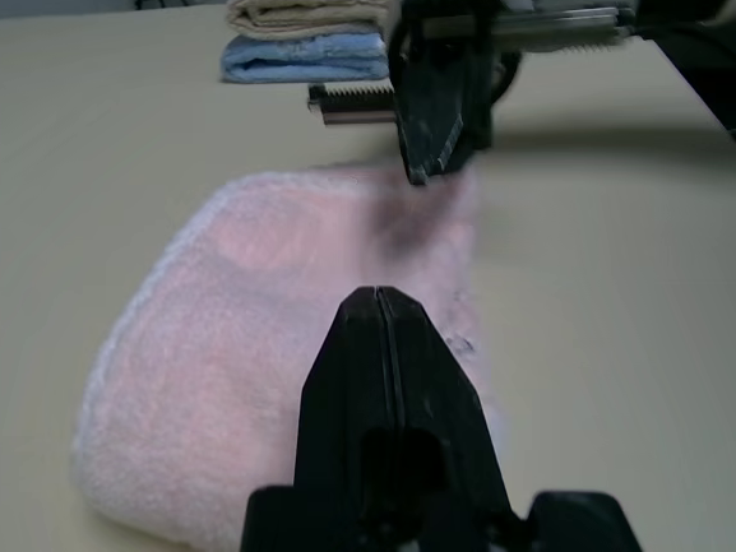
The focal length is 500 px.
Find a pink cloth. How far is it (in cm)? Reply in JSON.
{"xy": [188, 421], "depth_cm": 16.5}
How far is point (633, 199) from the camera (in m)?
0.29
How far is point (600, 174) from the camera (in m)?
0.32
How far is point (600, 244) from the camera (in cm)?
26.6
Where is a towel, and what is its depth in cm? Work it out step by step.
Location: (337, 55)
Endpoints: (304, 40), (305, 82)
Apparent span = sqrt((305 - 304)^2 + (82 - 40)^2) = 42 px
Physical span: about 3.8 cm
Distance = focal length * physical span / apparent span = 500 * 3.8 / 42 = 45.2 cm
